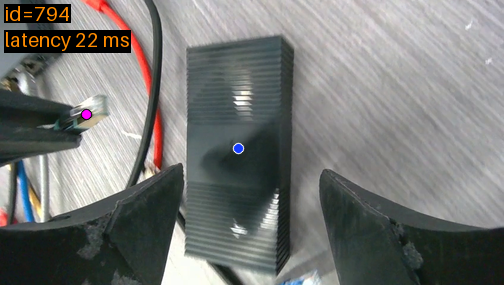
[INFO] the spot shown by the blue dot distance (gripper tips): 16 mm
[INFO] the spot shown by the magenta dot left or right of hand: Left
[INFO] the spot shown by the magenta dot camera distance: 132 mm
